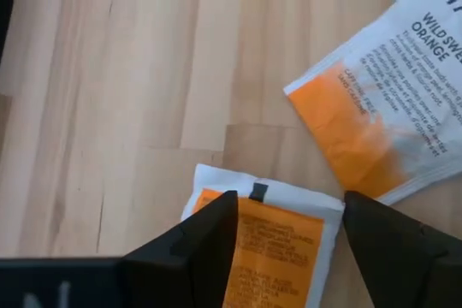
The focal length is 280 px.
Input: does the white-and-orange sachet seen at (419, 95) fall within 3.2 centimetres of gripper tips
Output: No.
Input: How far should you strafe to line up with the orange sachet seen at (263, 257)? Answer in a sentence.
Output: The sideways correction needed to align the end effector with the orange sachet seen at (263, 257) is 1.1 centimetres to the left.
